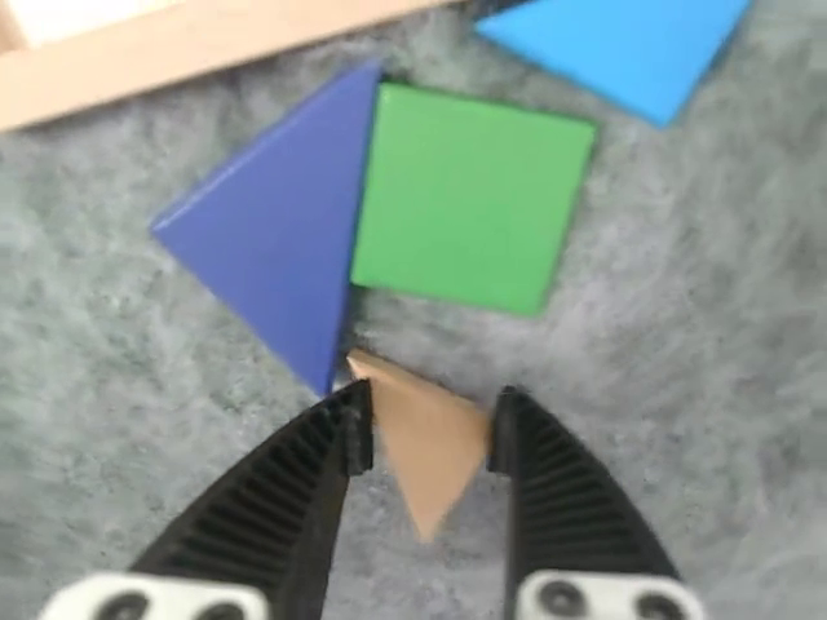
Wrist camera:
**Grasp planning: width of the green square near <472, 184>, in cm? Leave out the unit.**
3.4

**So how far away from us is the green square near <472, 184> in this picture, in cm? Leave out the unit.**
9.7

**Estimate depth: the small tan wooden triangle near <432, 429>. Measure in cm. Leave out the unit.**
11.8

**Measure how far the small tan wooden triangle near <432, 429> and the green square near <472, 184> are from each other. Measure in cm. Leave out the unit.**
5.0

